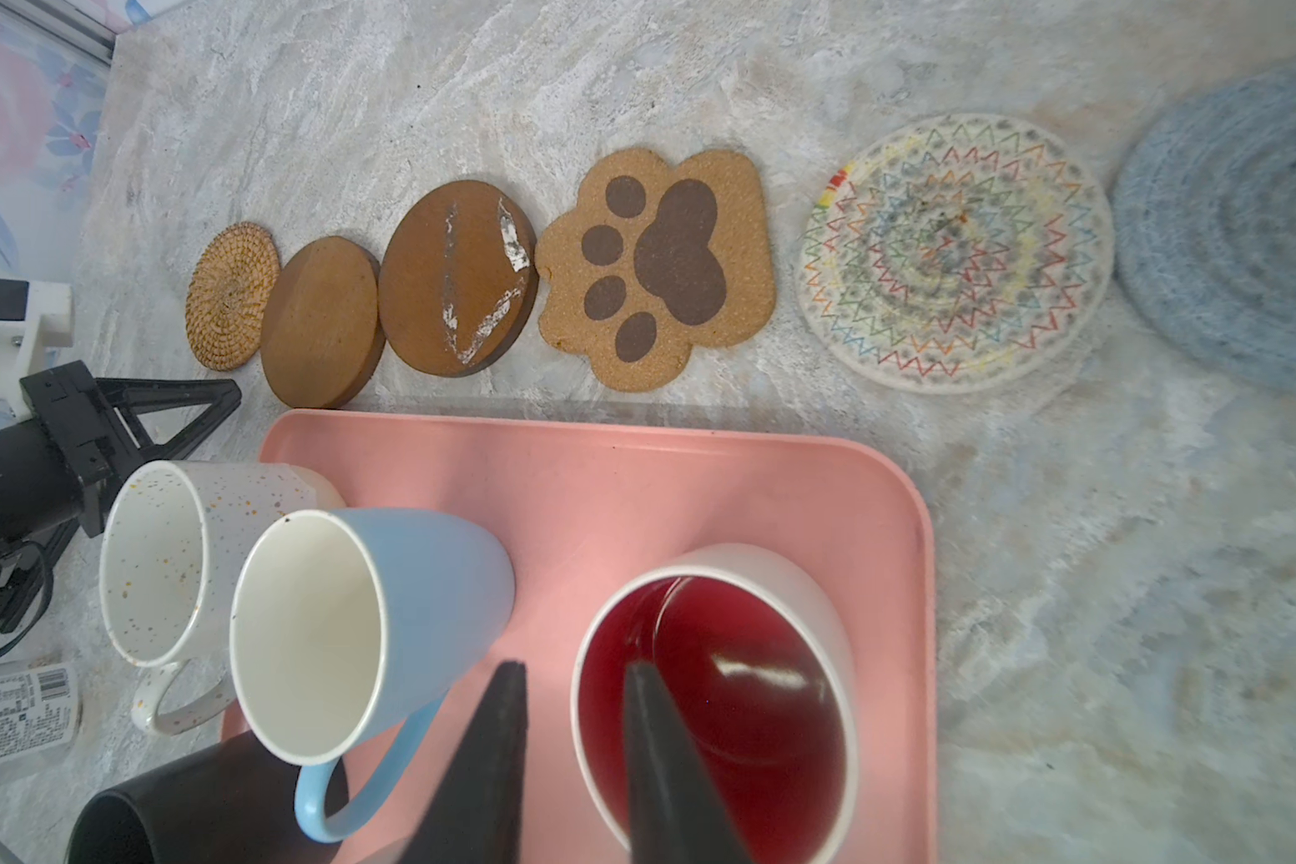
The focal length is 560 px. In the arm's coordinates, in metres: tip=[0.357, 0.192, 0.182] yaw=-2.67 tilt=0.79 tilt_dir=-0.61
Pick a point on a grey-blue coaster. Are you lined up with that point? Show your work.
Grey-blue coaster: pixel (1214, 245)
Where the gripper would land if lowered vertically: (752, 581)
Offset right in the image: about 0.161 m
Offset up in the image: about 0.111 m
Image right, in the arm's axes = (cos(yaw), sin(yaw)) = (cos(-2.67), sin(-2.67)) = (-0.891, -0.454)
Image up, in the arm's axes = (-sin(yaw), cos(yaw)) = (0.454, -0.891)
Move = offset right * image right + offset up * image up = 0.161 * (-0.891, -0.454) + 0.111 * (0.454, -0.891) = (-0.093, -0.172) m
Goal = tip + move = (0.357, 0.192) + (-0.093, -0.172) = (0.264, 0.020) m
Distance to move = sqrt((-0.093)^2 + (-0.172)^2) = 0.196 m
Lined up (within 0.02 m)? 0.196 >= 0.02, so no
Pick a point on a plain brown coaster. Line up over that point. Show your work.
Plain brown coaster: pixel (319, 329)
Where the gripper would land if lowered vertically: (752, 581)
Offset right in the image: about -0.271 m
Offset up in the image: about 0.136 m
Image right, in the arm's axes = (cos(yaw), sin(yaw)) = (cos(-2.67), sin(-2.67)) = (-0.891, -0.454)
Image up, in the arm's axes = (-sin(yaw), cos(yaw)) = (0.454, -0.891)
Move = offset right * image right + offset up * image up = -0.271 * (-0.891, -0.454) + 0.136 * (0.454, -0.891) = (0.303, 0.002) m
Goal = tip + move = (0.357, 0.192) + (0.303, 0.002) = (0.660, 0.194) m
Distance to move = sqrt(0.303^2 + 0.002^2) = 0.303 m
Lined up before the move (within 0.02 m)? 0.303 >= 0.02, so no
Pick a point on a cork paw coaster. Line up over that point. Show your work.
Cork paw coaster: pixel (658, 253)
Where the gripper would land if lowered vertically: (752, 581)
Offset right in the image: about -0.036 m
Offset up in the image: about 0.147 m
Image right, in the arm's axes = (cos(yaw), sin(yaw)) = (cos(-2.67), sin(-2.67)) = (-0.891, -0.454)
Image up, in the arm's axes = (-sin(yaw), cos(yaw)) = (0.454, -0.891)
Move = offset right * image right + offset up * image up = -0.036 * (-0.891, -0.454) + 0.147 * (0.454, -0.891) = (0.099, -0.115) m
Goal = tip + move = (0.357, 0.192) + (0.099, -0.115) = (0.456, 0.077) m
Distance to move = sqrt(0.099^2 + (-0.115)^2) = 0.152 m
Lined up before the move (within 0.02 m)? 0.152 >= 0.02, so no
